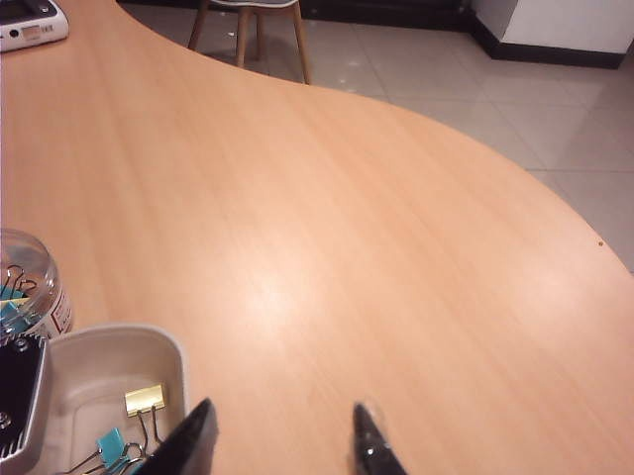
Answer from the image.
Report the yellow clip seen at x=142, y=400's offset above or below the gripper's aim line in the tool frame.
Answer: 19cm down
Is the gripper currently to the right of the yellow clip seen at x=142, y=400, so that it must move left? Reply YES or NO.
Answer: YES
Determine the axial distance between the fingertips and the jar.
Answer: ~18cm
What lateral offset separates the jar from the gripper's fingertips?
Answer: 20cm to the left
